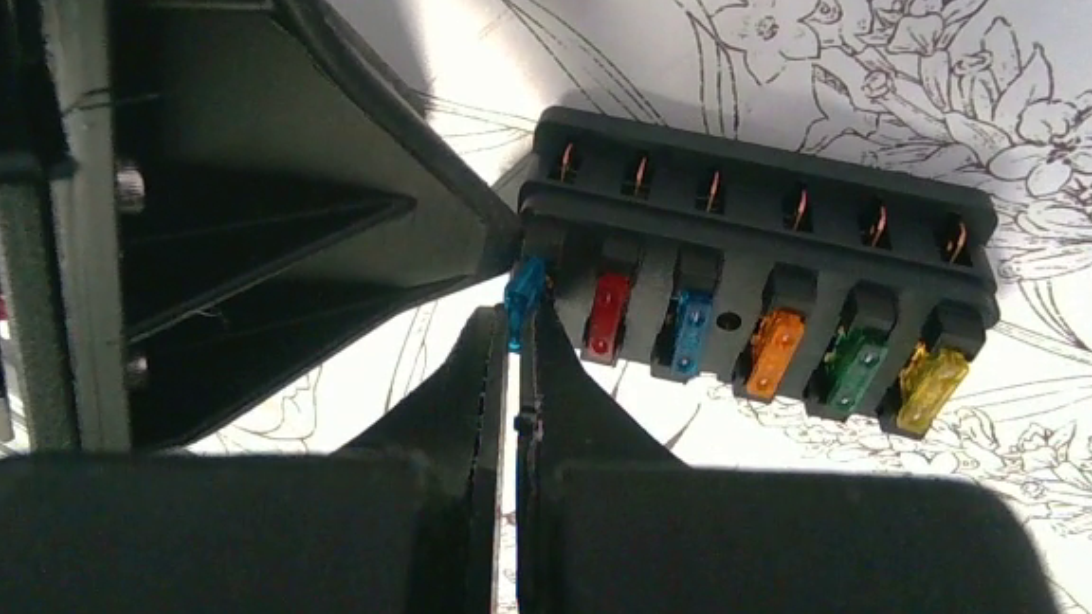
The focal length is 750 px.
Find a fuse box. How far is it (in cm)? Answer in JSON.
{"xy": [825, 283], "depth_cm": 14.2}
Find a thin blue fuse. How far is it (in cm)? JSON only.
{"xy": [694, 307], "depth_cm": 14.1}
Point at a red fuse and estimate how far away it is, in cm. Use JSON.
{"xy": [611, 298], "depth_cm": 14.3}
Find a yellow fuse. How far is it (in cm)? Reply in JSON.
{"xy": [929, 378], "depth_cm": 13.8}
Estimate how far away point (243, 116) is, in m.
0.094
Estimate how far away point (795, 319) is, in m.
0.140
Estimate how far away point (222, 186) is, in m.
0.099
